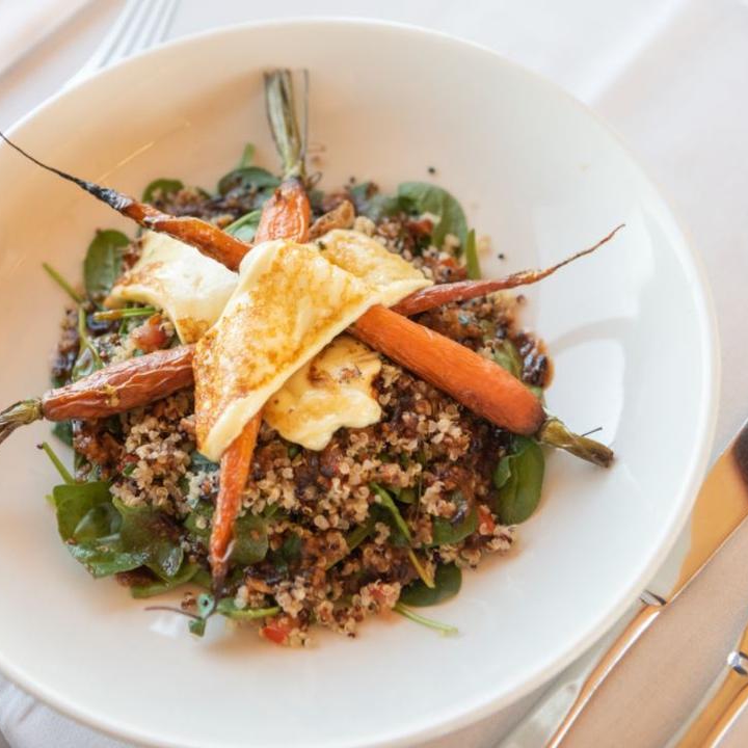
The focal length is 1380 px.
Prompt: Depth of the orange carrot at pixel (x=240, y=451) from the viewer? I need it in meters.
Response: Looks like 0.424 m.

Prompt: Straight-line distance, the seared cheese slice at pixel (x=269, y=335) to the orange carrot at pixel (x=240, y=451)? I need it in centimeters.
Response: Somewhere around 3.8 cm.

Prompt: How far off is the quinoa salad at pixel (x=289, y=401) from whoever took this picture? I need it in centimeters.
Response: Around 43.7 cm.

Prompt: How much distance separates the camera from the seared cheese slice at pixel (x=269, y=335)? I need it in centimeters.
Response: 43.1 cm.

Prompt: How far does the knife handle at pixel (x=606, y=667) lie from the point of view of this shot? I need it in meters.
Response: Close to 0.424 m.

